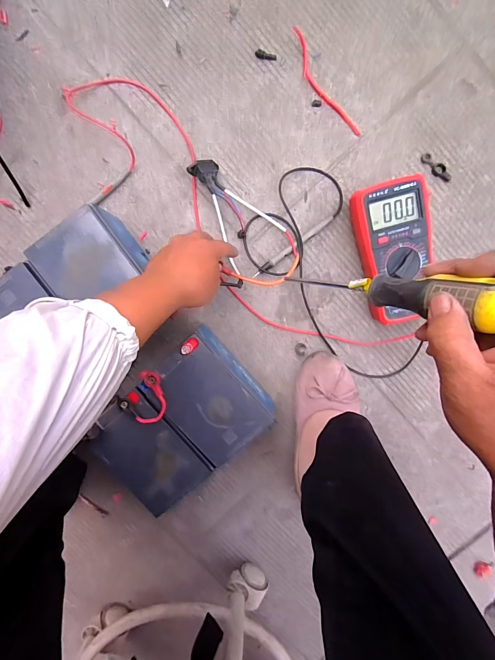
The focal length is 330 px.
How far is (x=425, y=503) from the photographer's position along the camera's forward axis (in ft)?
1.74

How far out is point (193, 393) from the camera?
0.41 m

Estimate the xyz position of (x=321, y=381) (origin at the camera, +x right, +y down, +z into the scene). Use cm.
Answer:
(10.5, 7.4, 47.3)

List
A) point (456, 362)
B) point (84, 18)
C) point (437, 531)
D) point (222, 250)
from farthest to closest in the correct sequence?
point (437, 531) > point (84, 18) > point (222, 250) > point (456, 362)

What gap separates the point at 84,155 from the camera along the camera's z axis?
1.529ft

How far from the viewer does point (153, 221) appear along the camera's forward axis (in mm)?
478

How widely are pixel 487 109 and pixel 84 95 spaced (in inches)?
22.17

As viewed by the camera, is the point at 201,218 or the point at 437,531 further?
the point at 437,531

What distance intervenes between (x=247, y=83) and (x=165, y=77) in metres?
0.11

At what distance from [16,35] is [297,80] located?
15.09 inches

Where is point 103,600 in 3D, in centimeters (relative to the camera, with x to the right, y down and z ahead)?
(-24.3, 45.6, 55.7)

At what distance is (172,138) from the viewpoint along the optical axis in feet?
1.52

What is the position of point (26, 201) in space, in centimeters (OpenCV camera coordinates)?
(-31.3, -18.2, 46.8)

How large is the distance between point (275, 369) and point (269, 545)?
0.29m

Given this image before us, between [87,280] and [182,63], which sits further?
[182,63]

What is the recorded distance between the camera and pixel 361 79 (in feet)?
1.50

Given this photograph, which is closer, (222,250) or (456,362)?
(456,362)

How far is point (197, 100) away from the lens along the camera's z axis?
459 mm

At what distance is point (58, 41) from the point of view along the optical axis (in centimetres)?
44.8

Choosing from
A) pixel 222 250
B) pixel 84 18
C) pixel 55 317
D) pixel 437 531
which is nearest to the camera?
pixel 55 317

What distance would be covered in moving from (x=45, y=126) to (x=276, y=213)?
345 millimetres

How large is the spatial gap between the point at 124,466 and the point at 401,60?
2.168ft

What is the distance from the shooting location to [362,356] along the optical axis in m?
0.51
